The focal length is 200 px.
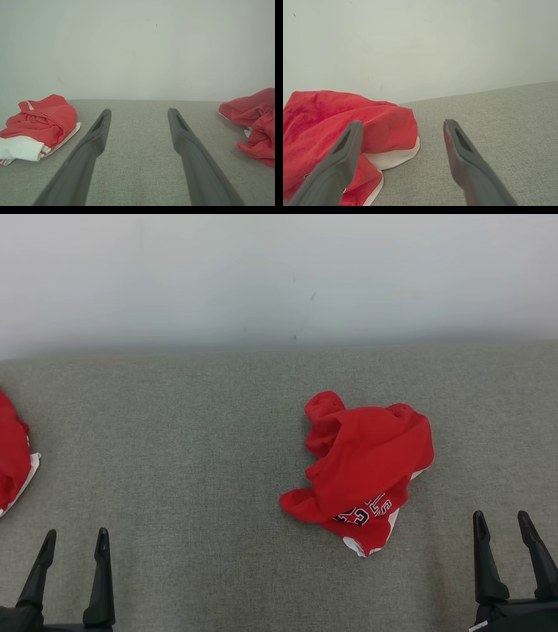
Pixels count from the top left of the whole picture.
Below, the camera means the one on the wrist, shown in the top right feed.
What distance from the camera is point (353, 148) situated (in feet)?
0.293

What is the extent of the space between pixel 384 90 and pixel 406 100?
0.250ft

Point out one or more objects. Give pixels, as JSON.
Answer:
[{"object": "garment", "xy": [331, 138]}]

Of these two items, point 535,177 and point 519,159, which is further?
point 519,159

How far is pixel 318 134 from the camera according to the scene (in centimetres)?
20.7

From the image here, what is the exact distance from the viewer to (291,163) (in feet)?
0.622

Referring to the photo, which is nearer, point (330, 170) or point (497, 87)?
point (330, 170)

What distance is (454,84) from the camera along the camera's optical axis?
2.047ft

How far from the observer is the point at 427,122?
0.362 metres

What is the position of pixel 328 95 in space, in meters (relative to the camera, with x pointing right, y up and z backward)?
(-0.113, 0.010, -0.245)

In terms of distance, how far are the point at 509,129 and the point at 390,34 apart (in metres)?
0.414

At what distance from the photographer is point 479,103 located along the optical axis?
1.333 feet

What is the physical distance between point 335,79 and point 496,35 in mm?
483

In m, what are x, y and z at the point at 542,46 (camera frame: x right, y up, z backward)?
(0.334, 0.154, -0.581)

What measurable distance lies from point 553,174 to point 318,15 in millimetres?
627

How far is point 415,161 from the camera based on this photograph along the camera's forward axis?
0.891ft

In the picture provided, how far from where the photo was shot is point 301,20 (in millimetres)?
559

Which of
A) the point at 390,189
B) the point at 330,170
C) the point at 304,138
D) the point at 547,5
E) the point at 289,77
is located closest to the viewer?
the point at 330,170
